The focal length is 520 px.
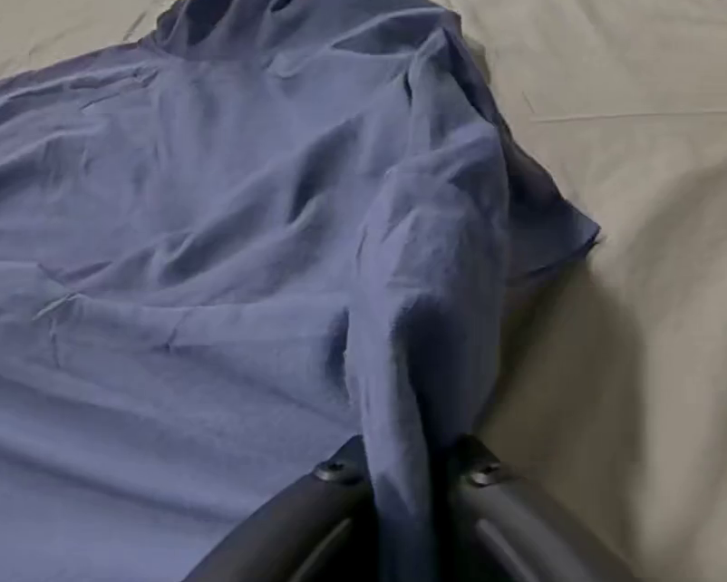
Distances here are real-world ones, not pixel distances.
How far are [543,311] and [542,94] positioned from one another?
144 millimetres

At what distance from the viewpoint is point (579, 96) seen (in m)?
0.258

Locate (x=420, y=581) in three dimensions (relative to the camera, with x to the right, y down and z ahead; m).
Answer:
(0.009, 0.054, 0.087)

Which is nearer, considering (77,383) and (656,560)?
(656,560)

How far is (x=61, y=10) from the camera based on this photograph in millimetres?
407

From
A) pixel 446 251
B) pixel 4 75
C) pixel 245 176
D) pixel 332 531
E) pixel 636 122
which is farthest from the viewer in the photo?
pixel 4 75

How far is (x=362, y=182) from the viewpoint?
189 millimetres

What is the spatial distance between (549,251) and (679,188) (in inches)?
3.47

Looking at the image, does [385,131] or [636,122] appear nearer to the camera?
[385,131]

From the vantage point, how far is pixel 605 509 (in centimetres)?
13.9

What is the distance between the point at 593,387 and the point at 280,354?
0.104 metres

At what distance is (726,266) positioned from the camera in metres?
0.184

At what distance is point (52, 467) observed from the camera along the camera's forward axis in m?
0.148

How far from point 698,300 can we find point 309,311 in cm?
15.0

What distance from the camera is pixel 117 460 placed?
149mm

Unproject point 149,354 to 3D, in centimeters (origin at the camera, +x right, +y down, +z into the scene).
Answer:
(-7.3, 2.3, 16.8)

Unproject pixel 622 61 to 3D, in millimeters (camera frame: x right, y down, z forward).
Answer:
(166, -146, 280)

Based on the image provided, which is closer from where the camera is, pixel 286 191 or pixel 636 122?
pixel 286 191

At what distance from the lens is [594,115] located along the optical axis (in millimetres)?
247

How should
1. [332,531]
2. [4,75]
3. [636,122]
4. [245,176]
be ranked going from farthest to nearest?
1. [4,75]
2. [636,122]
3. [245,176]
4. [332,531]

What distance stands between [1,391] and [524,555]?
18.2cm

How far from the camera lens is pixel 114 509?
0.463 ft

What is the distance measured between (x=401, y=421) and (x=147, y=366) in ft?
0.343
